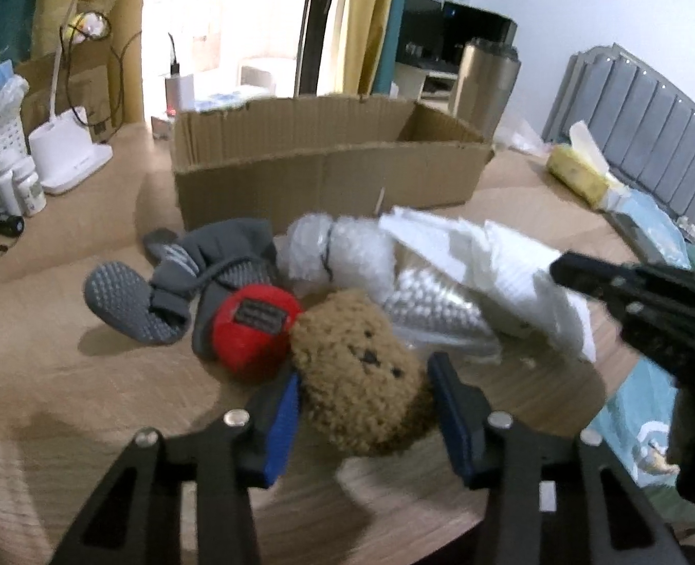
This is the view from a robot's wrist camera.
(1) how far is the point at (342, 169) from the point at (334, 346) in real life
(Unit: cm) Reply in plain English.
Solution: The point at (334, 346) and the point at (342, 169) are 13cm apart.
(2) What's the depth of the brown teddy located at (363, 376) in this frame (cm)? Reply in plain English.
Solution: The brown teddy located at (363, 376) appears at a camera distance of 10cm.
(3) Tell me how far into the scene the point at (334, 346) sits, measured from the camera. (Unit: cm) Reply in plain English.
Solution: From the lens, the point at (334, 346) is about 11cm away.
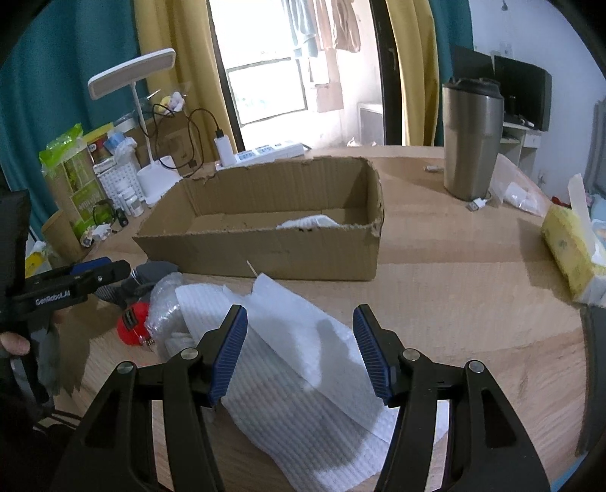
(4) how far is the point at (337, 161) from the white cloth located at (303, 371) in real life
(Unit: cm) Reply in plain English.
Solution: The white cloth located at (303, 371) and the point at (337, 161) are 22cm apart.
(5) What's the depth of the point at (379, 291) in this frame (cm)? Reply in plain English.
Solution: The point at (379, 291) appears at a camera distance of 19cm.
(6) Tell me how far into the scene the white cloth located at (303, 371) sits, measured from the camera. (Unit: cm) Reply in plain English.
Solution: From the lens, the white cloth located at (303, 371) is about 13cm away.
